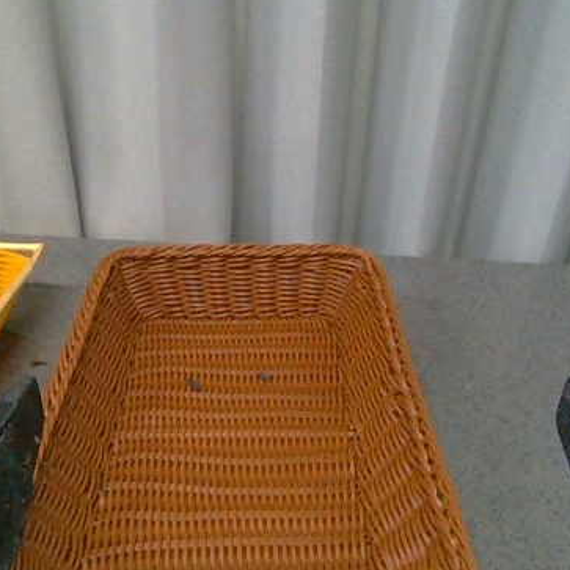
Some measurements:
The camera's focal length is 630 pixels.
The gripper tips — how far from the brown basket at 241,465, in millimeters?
roughly 337 millimeters

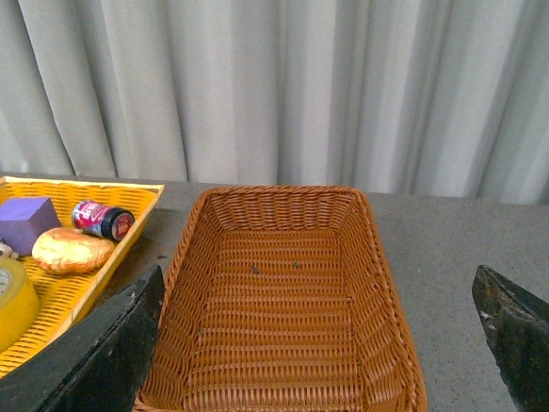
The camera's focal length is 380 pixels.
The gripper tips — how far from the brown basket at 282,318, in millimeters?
roughly 338 millimeters

